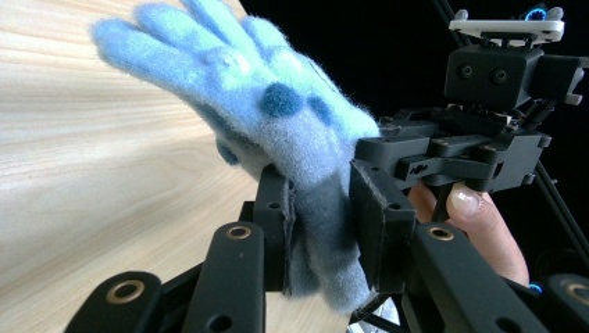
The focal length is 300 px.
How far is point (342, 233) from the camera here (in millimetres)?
85

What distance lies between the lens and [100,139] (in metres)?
0.215

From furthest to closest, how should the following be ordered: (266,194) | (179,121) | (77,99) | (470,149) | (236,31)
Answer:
(179,121) > (77,99) > (470,149) > (236,31) > (266,194)

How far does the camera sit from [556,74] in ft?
0.517

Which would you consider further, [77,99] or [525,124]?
[77,99]

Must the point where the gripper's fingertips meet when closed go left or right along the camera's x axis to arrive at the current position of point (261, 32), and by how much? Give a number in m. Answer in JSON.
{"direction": "left", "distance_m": 0.021}

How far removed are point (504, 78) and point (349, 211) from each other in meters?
0.144

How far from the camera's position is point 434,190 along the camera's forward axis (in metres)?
0.187

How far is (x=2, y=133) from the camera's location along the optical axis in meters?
0.170

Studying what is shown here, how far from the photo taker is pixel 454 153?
137mm

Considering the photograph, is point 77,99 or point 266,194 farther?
point 77,99

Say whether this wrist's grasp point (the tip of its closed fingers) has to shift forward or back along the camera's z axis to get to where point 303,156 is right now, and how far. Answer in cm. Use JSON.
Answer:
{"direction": "back", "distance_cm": 2.8}

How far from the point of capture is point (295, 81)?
0.097 metres

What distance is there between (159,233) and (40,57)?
5.78 inches

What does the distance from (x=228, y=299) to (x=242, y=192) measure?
0.882ft

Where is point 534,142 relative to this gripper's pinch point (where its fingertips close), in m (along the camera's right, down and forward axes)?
(0.116, -0.020, 0.043)

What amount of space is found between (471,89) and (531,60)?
3.2 cm

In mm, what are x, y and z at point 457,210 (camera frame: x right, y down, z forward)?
(86, 23, 159)

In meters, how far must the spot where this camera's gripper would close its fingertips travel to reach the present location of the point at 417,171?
0.054

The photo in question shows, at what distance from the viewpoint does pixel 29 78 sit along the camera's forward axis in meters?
0.196

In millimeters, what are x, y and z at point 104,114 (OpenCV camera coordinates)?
(-143, -40, 226)

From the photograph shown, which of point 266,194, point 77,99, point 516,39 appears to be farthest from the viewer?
point 77,99

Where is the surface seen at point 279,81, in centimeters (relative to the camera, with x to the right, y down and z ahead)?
(-0.5, -2.6, 9.3)

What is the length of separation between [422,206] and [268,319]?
0.163 metres

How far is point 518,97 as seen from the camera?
16.6cm

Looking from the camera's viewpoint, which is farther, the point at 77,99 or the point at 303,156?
the point at 77,99
